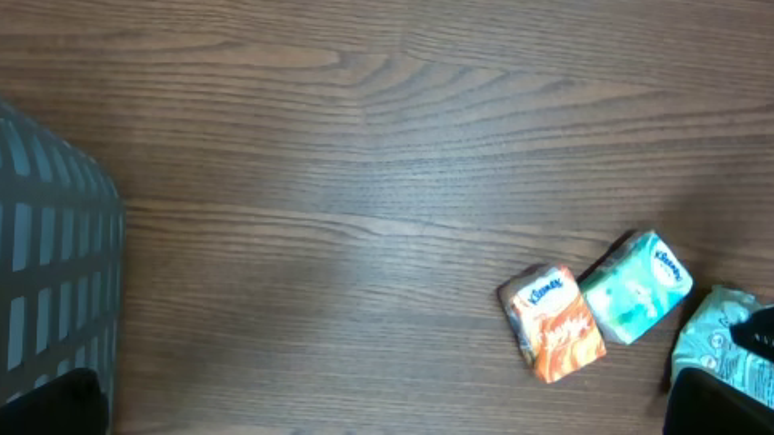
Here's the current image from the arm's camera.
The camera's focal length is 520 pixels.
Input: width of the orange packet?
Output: From the image, the width of the orange packet is estimated at 57mm.
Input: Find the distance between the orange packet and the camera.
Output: The orange packet sits 376mm from the camera.
